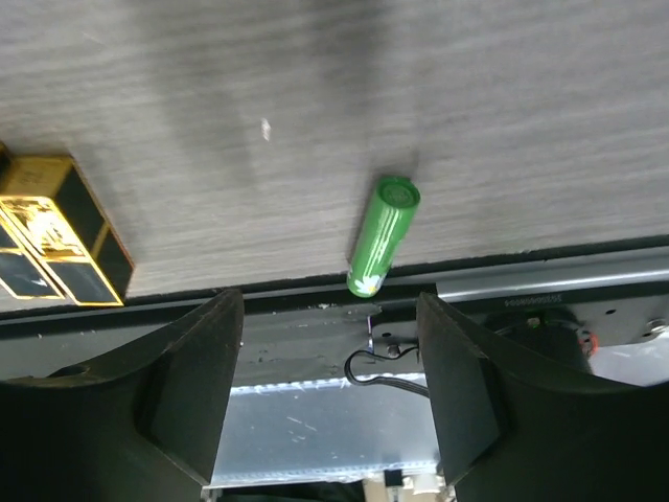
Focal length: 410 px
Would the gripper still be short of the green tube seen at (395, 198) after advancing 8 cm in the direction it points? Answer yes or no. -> no
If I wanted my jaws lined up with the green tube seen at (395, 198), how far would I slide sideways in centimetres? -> 2.7 cm to the right
